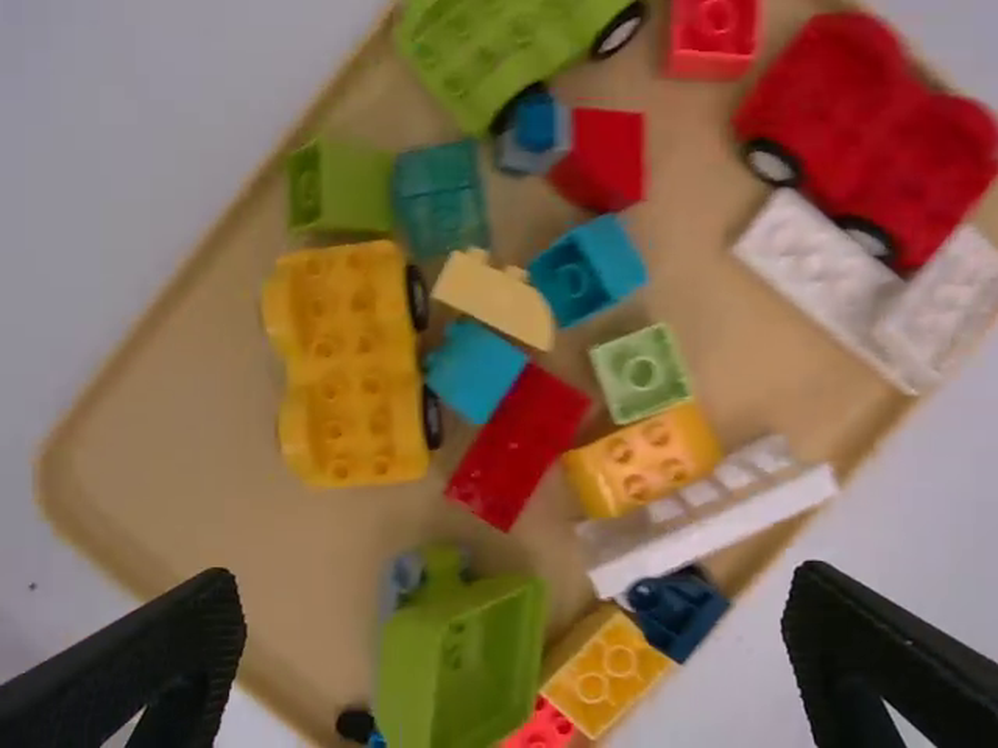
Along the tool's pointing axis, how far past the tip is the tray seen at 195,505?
Approximately 14.8 cm.
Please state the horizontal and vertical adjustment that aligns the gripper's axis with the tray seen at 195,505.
Move the gripper 14.2 cm to the left and 9.7 cm down.
